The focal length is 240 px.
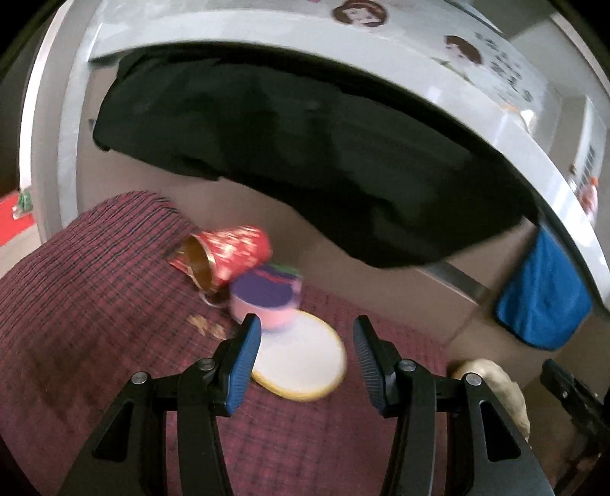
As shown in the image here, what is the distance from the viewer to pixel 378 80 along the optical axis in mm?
181

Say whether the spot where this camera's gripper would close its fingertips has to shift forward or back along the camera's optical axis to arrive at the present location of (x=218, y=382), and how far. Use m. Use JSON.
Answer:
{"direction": "back", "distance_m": 0.064}

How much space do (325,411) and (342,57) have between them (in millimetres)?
352

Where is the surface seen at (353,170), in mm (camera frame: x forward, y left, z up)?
(201, -44, 80)

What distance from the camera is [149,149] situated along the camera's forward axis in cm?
25.3

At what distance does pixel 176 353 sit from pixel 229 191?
0.216 meters

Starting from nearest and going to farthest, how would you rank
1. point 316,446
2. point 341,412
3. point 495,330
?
point 316,446 < point 341,412 < point 495,330

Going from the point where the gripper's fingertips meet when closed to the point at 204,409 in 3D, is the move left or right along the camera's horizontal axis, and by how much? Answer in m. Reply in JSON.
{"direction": "left", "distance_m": 0.028}

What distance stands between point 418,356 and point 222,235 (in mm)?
306

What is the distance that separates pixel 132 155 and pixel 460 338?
0.608 m

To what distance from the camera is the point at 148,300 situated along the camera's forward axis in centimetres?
20.9

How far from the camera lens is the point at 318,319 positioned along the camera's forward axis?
266 mm

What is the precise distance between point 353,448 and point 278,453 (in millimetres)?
72

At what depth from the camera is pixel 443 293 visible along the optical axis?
0.297 meters

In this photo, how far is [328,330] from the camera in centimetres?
25.7

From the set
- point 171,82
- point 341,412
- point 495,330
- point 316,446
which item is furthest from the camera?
point 495,330

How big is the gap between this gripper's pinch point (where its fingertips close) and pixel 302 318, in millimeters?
132

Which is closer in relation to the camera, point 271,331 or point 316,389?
point 316,389

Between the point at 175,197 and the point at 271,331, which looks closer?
the point at 271,331

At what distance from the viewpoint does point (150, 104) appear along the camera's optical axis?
223 millimetres

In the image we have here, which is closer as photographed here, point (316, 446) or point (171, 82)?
point (316, 446)

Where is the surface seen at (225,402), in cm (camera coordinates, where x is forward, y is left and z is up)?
(5.9, 2.5, -4.4)

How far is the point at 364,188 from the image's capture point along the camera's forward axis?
0.658ft

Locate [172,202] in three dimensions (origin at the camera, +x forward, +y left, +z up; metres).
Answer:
(0.328, 0.217, 0.090)

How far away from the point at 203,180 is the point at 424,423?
0.347 meters

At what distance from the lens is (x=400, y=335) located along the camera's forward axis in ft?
1.033

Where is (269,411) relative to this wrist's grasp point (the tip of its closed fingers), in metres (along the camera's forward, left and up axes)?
(0.041, 0.031, -0.099)
